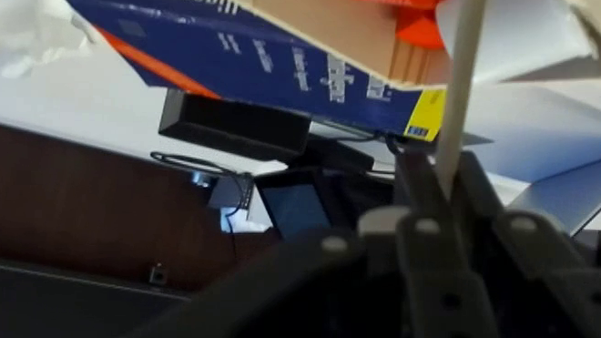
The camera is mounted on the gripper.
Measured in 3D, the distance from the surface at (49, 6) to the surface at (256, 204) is 40.5 inches.
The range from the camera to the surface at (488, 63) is 9.7 inches.
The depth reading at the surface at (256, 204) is 59.4 inches.
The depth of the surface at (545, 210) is 29.7 inches.
